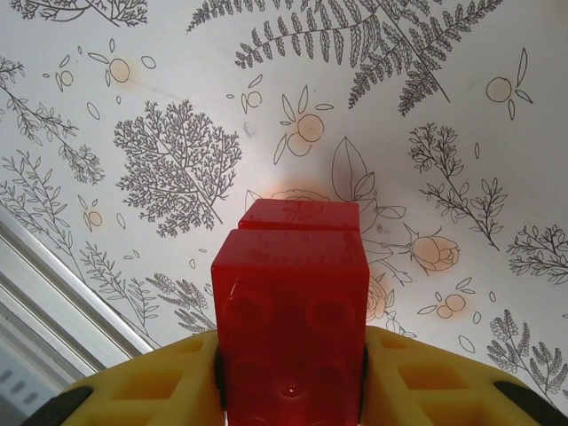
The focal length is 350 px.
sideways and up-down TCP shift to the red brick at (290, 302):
Left: 0.000 metres, up: 0.023 metres.
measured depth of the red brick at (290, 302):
0.074 metres.
